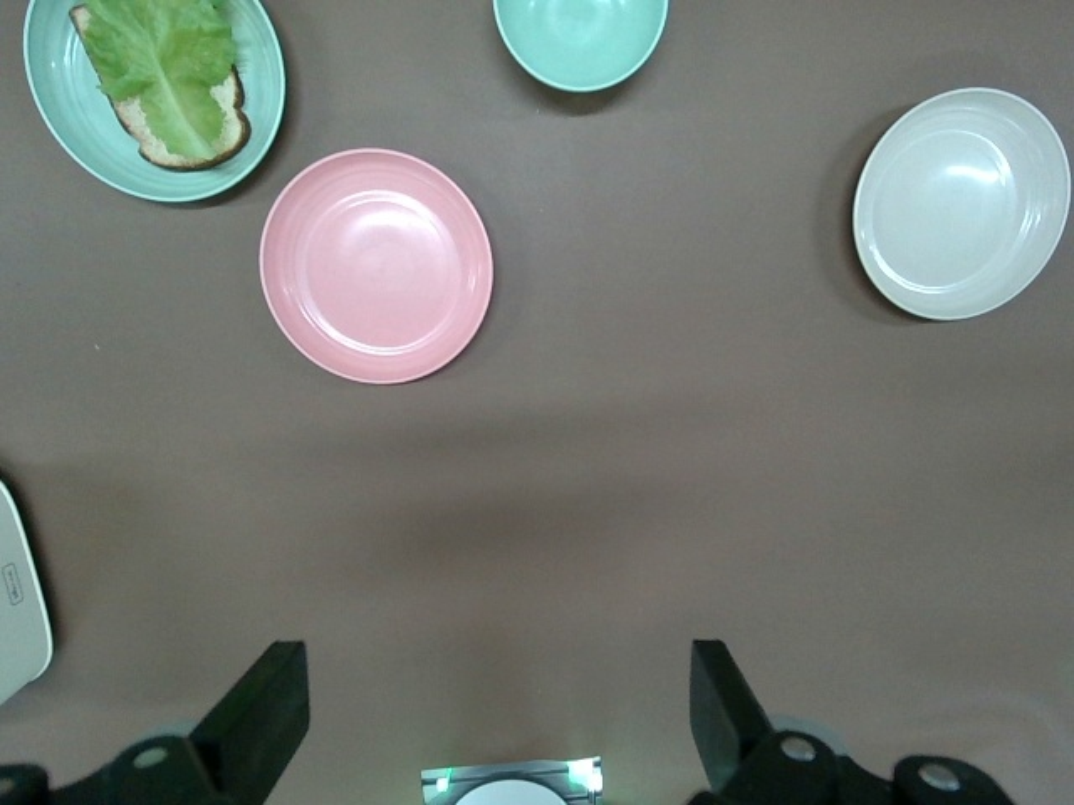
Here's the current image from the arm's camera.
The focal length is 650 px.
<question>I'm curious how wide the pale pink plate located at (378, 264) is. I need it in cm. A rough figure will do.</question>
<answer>20</answer>
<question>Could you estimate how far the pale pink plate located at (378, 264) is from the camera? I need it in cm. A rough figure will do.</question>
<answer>58</answer>
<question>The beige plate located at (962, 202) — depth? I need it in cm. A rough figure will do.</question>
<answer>58</answer>
